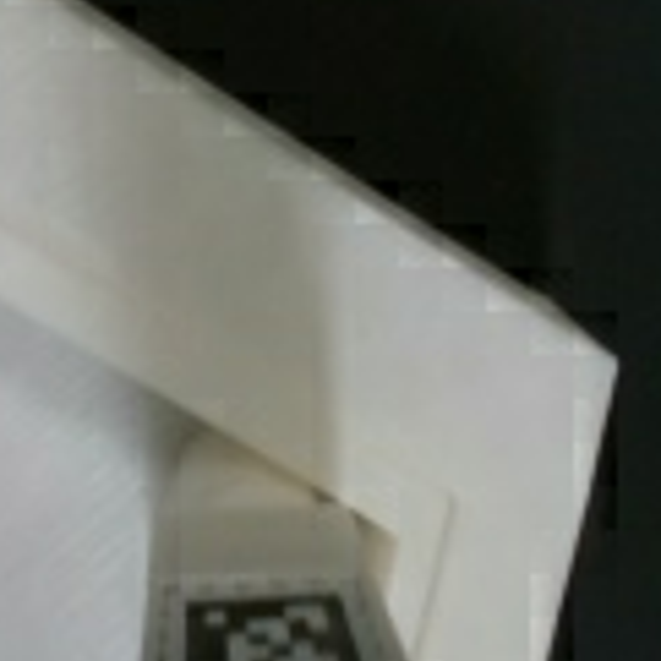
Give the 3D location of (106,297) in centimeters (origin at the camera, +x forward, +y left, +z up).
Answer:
(12.9, 3.4, 0.3)

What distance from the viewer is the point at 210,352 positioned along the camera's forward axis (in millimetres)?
133

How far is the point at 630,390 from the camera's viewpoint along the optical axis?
175mm

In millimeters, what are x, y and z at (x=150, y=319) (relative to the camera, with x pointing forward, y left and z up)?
(131, 28, 1)

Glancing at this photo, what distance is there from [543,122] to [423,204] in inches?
0.93

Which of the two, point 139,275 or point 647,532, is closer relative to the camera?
point 139,275

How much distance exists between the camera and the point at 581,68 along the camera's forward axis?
16.6 centimetres

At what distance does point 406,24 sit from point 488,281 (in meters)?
0.04

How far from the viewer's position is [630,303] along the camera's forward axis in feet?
0.57

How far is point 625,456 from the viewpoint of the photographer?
177 mm

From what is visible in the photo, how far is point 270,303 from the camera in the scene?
0.13 metres

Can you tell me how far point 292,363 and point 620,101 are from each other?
73mm

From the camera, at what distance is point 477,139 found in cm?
16.4

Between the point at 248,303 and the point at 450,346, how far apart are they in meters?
0.03

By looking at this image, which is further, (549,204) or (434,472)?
(549,204)

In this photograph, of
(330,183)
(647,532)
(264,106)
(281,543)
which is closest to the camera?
(281,543)

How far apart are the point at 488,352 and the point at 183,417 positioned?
0.06 metres

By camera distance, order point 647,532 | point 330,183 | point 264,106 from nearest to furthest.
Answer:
point 330,183 → point 264,106 → point 647,532

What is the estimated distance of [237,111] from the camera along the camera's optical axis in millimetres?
130

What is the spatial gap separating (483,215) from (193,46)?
0.187 ft

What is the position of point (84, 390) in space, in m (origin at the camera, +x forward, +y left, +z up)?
(0.157, 0.046, -0.006)

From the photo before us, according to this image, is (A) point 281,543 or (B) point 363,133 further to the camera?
(B) point 363,133

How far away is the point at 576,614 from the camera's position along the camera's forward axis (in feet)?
0.59
